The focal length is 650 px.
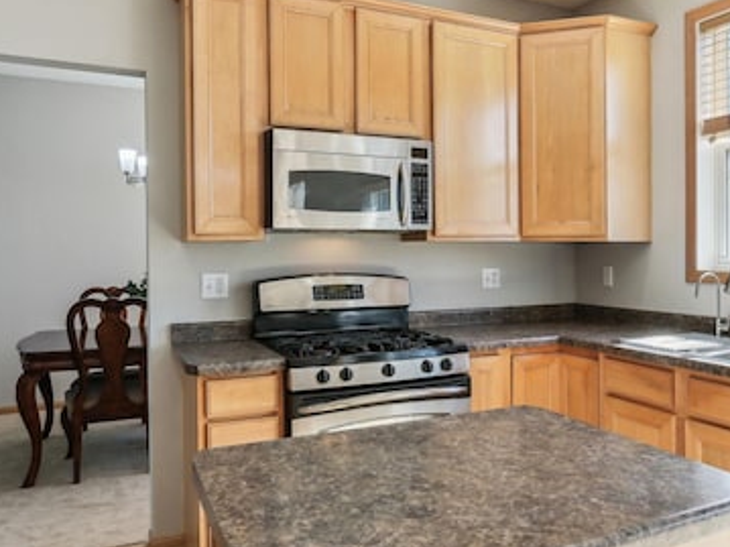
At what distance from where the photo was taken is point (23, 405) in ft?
12.5

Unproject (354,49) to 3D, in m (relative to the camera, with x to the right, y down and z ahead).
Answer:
(-0.03, -0.99, 2.88)

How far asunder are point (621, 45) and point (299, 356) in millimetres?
2153

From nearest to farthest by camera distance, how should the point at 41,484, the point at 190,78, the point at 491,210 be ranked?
the point at 190,78 < the point at 491,210 < the point at 41,484

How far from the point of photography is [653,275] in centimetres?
318

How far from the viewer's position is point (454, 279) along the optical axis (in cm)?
346

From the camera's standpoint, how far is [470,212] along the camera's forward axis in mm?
3109

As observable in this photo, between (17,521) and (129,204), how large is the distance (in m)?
2.99

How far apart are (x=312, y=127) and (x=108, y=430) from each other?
10.6 feet

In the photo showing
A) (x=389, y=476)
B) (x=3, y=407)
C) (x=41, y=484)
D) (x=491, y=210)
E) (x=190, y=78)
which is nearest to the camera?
(x=389, y=476)

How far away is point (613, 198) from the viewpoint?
3066 millimetres

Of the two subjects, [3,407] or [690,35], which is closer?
[690,35]

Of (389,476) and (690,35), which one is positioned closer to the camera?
(389,476)

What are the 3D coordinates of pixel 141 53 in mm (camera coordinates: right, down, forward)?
(-938, -940, 2893)

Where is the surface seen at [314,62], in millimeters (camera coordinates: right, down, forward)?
(-207, -907, 2813)

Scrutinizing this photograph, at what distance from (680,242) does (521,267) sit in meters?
0.88

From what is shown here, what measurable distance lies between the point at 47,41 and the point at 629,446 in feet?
8.80

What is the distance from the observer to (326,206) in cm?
283

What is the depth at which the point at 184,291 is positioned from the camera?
9.75 feet

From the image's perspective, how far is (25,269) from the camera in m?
5.48

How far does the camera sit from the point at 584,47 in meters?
3.06

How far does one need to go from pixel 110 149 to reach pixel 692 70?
4.57 m

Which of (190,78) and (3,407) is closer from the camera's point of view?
(190,78)
